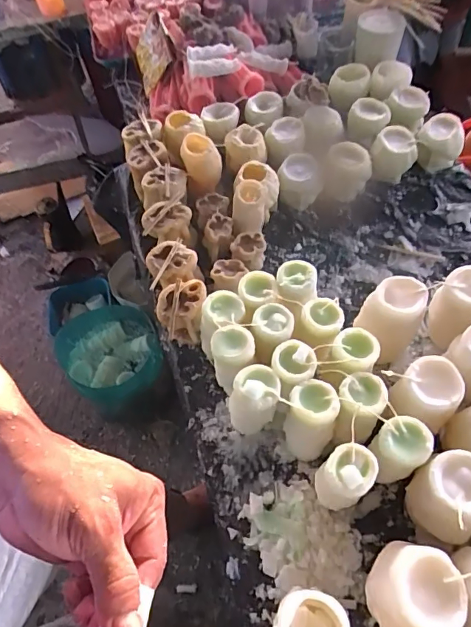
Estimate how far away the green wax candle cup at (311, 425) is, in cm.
51.9
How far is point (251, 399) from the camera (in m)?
0.51
